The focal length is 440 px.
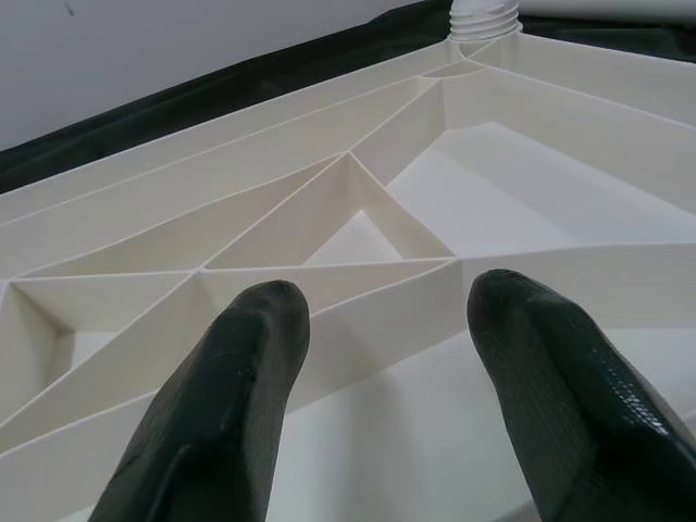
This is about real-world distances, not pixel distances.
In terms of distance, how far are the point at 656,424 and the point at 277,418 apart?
0.058 m

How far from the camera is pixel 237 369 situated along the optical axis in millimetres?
63

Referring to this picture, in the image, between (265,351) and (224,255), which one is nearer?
(265,351)

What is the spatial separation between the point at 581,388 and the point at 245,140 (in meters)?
0.236

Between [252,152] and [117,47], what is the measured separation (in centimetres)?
36.9

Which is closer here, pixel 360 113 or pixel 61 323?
pixel 61 323

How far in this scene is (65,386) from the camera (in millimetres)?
147

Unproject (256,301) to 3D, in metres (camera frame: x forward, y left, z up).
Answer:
(0.082, 0.018, -0.008)

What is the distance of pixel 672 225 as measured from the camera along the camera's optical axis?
0.172 m

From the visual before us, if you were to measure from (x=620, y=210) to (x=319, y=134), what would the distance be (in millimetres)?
167

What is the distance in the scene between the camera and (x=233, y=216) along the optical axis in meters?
0.210

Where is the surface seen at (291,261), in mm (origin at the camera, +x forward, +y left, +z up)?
(205, 28, -1)

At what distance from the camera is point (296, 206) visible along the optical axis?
8.04 inches

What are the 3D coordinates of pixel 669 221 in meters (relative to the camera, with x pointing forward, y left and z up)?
(0.175, -0.125, 0.015)

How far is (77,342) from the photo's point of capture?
199mm

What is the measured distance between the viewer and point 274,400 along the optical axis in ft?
0.251

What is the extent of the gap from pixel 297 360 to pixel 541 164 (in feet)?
0.604

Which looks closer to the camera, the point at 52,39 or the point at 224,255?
the point at 224,255

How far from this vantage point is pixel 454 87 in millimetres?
279

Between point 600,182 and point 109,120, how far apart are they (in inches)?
19.04

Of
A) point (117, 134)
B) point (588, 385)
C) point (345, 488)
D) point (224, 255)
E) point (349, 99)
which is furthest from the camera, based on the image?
point (117, 134)

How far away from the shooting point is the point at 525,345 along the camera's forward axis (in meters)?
0.075

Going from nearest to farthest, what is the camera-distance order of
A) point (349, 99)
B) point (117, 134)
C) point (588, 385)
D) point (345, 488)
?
point (588, 385) < point (345, 488) < point (349, 99) < point (117, 134)
